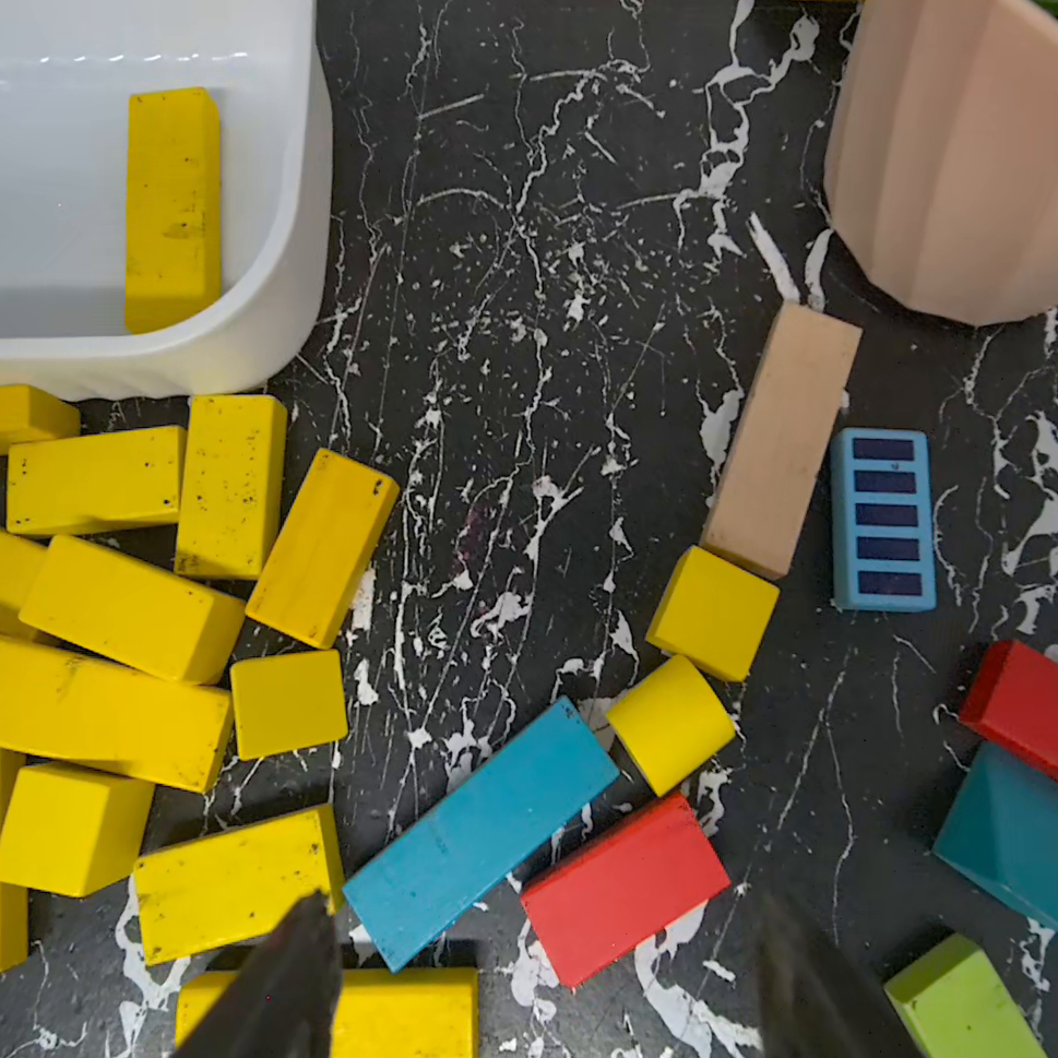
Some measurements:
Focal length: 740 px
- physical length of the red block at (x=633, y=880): 5.8 cm
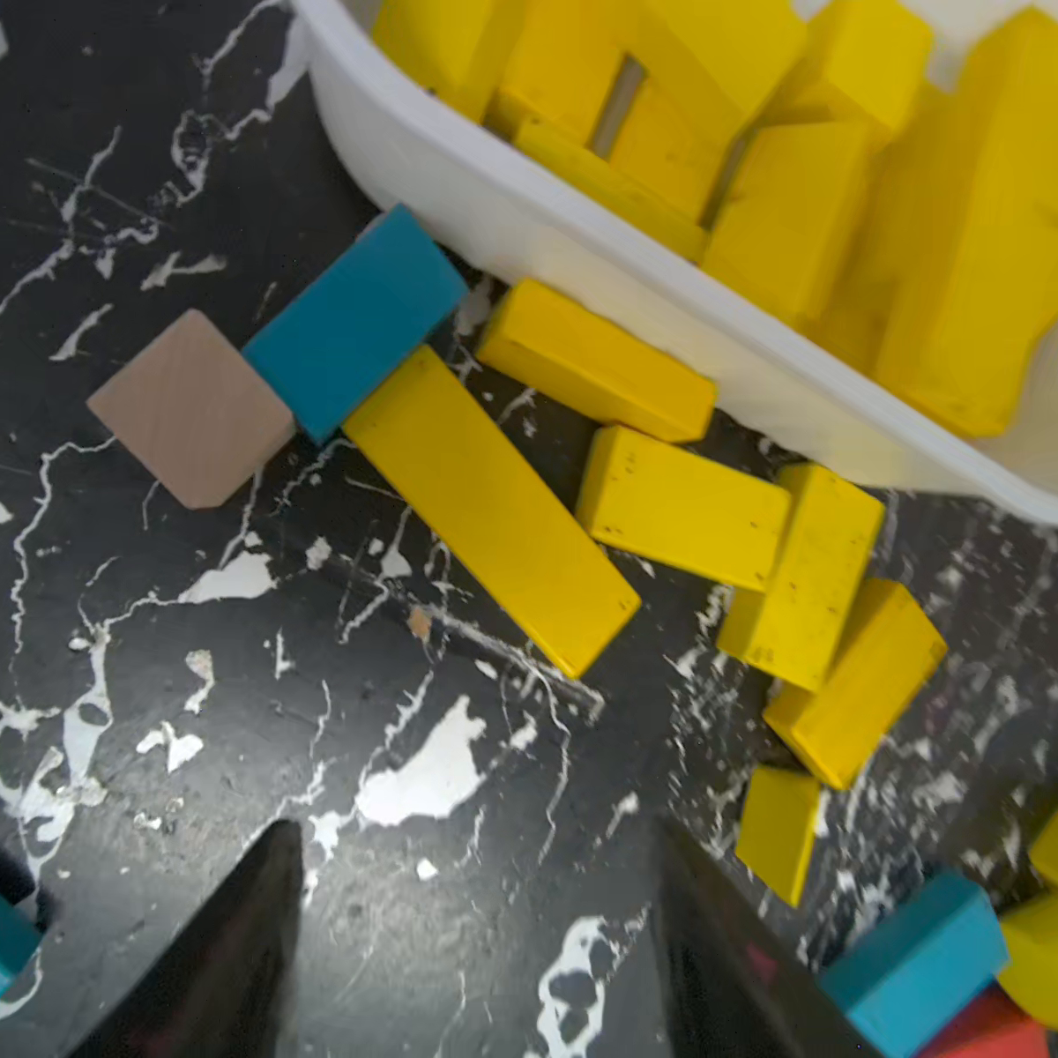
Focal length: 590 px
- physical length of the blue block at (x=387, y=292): 4.8 cm
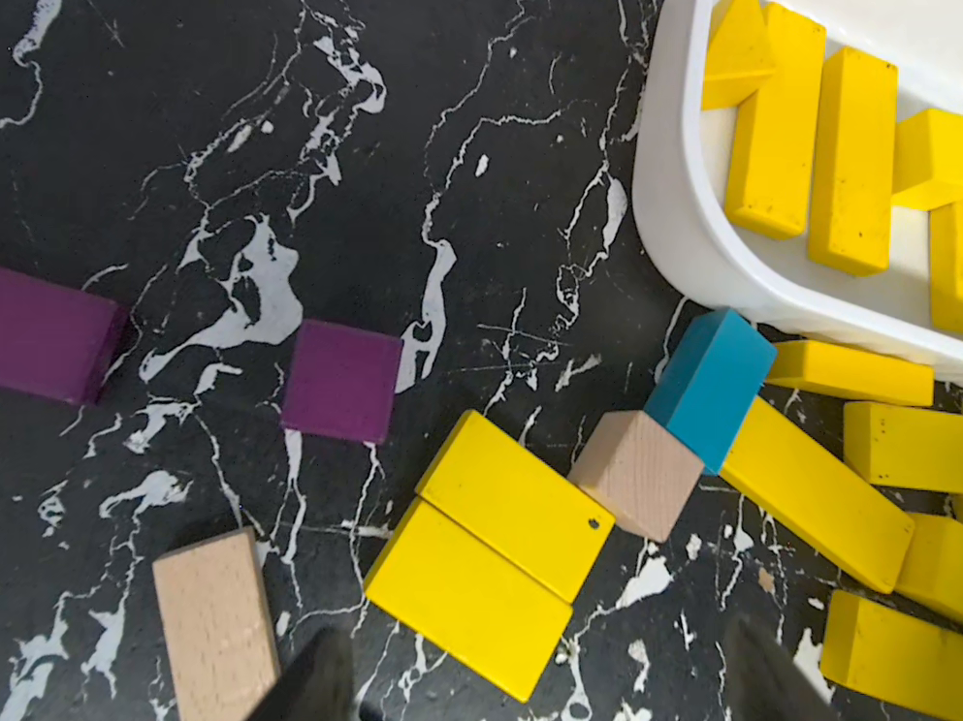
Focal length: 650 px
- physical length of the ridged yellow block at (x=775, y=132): 9.3 cm
